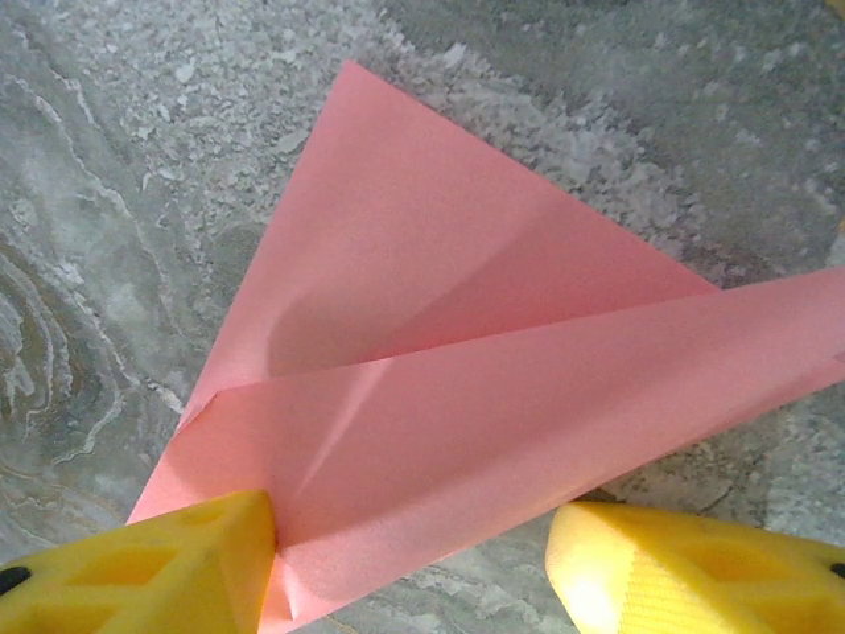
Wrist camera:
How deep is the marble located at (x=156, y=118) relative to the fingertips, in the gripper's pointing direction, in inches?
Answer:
About 1.1 in.
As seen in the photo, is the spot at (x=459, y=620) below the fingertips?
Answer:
Yes.
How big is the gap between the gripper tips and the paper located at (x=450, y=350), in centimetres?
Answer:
About 3.2 cm.
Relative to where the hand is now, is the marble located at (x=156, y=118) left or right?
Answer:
Left.
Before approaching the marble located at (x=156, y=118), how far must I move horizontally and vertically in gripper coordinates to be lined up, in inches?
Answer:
1.9 in to the left, 2.6 in up.
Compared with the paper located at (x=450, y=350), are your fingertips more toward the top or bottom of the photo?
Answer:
Bottom.
